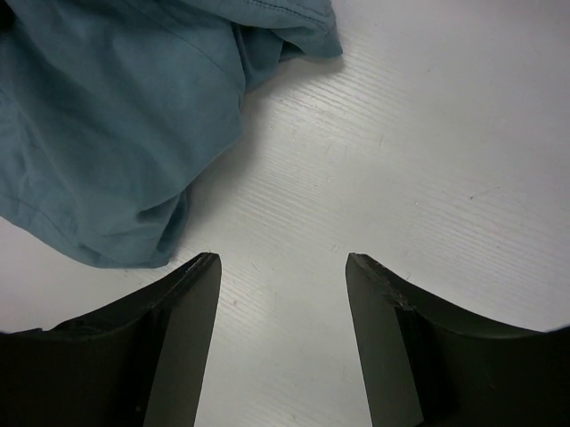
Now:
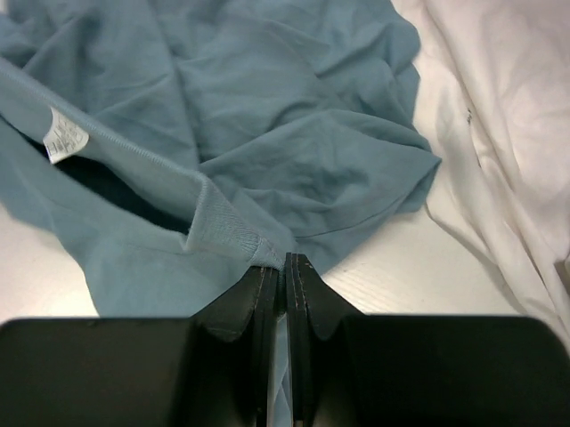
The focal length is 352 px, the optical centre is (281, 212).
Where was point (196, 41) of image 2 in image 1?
out of view
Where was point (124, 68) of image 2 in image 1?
out of view
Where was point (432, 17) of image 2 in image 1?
out of view
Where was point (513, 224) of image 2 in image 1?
out of view
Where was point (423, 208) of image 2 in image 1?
out of view
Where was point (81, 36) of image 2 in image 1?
out of view
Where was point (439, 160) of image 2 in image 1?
out of view
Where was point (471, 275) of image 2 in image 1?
out of view
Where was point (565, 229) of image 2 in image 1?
out of view
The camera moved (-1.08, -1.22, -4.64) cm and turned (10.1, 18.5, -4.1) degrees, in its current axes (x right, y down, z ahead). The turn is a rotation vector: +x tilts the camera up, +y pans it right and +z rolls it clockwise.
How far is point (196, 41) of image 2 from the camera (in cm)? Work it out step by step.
Same point in image 1: out of view, so can't triangulate
Estimated depth ≈ 28.9 cm
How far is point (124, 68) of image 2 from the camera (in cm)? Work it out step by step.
Same point in image 1: out of view, so can't triangulate
Estimated depth ≈ 27.3 cm
